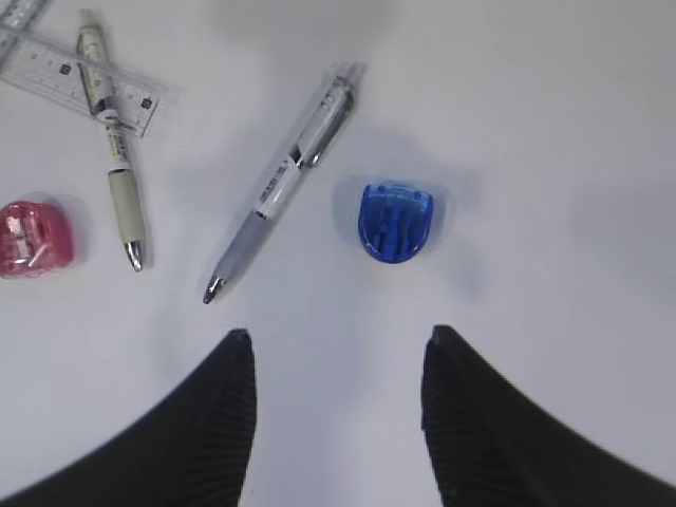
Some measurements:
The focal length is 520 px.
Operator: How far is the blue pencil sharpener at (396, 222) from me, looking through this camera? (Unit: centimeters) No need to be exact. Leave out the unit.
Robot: 26
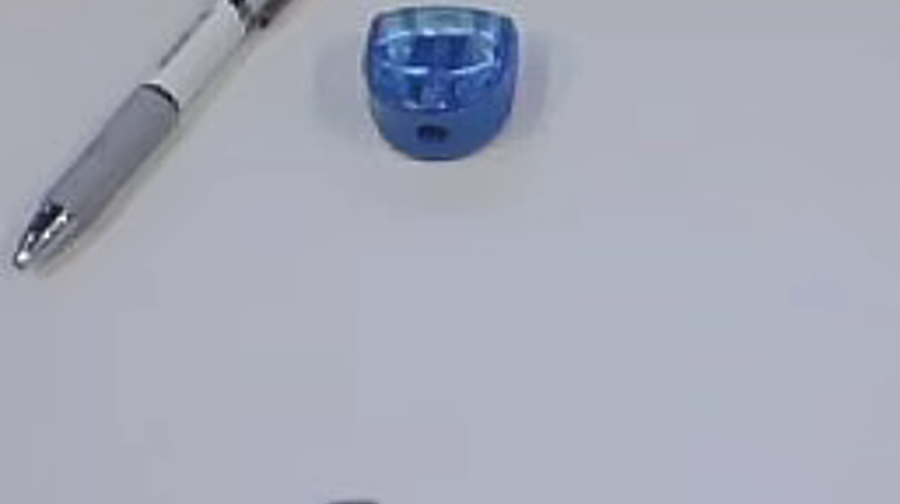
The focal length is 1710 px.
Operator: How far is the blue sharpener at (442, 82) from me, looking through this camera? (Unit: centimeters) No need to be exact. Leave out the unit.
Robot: 42
